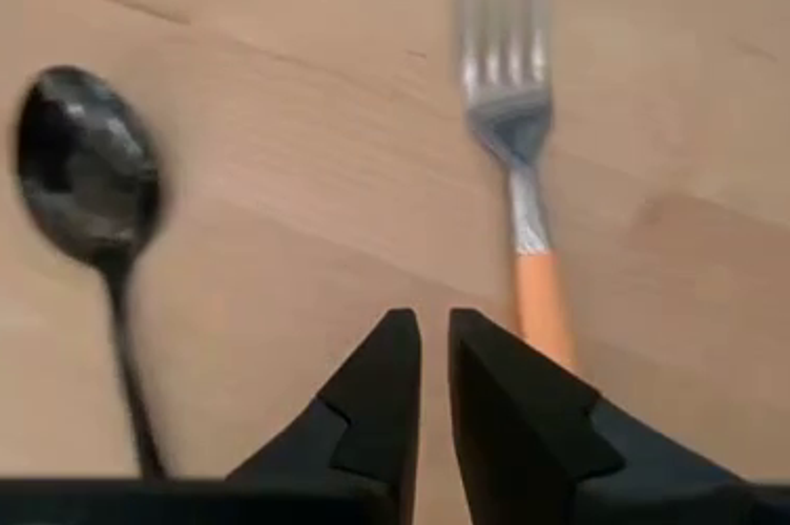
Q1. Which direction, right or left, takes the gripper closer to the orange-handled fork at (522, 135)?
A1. right

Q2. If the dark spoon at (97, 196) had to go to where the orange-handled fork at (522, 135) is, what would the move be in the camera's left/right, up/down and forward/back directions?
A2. right 0.118 m, up 0.019 m and forward 0.014 m

